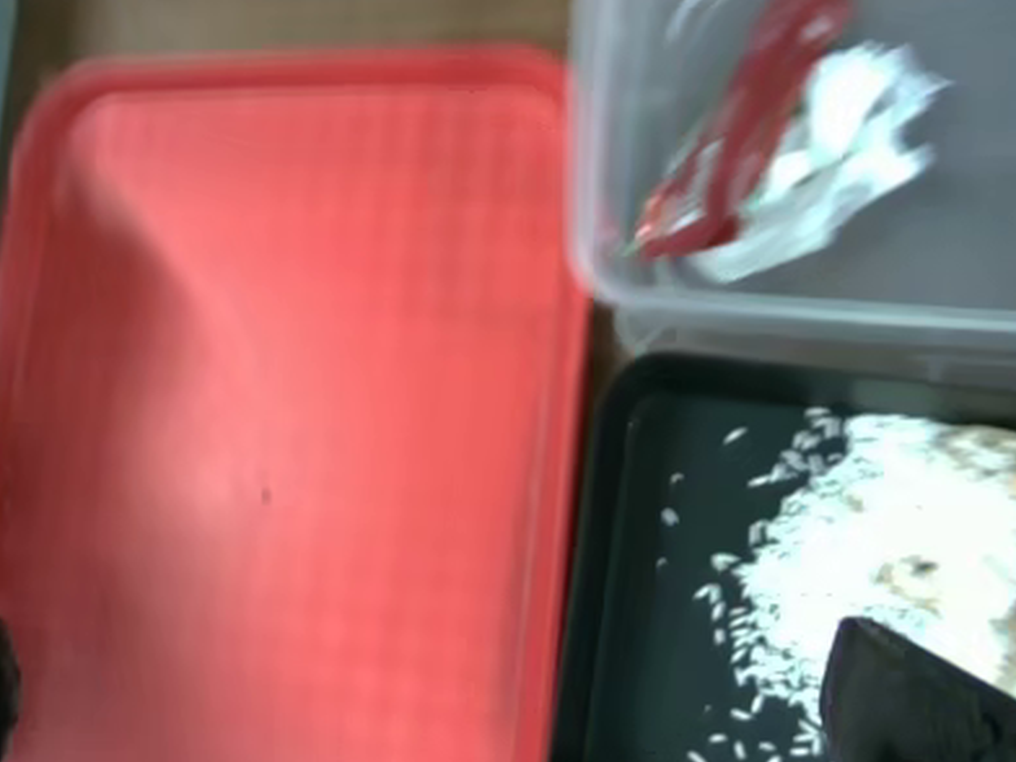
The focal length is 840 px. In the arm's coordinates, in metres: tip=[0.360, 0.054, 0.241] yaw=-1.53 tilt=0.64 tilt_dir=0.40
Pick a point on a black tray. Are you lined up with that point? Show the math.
Black tray: pixel (644, 662)
Going straight down, the gripper lands at: (577, 543)
Gap right in the picture: about 0.023 m
Gap up in the picture: about -0.045 m
Picture right, in the arm's axes = (cos(yaw), sin(yaw)) = (cos(-1.53), sin(-1.53)) = (0.041, -0.999)
Picture up, in the arm's axes = (-sin(yaw), cos(yaw)) = (0.999, 0.041)
Move = gap right * picture right + gap up * picture up = 0.023 * (0.041, -0.999) + (-0.045) * (0.999, 0.041) = (-0.044, -0.025) m
New position = tip + move = (0.360, 0.054) + (-0.044, -0.025) = (0.316, 0.029) m
Length of the move = sqrt((-0.044)^2 + (-0.025)^2) = 0.051 m
Lined up (within 0.02 m)? 0.051 >= 0.02, so no
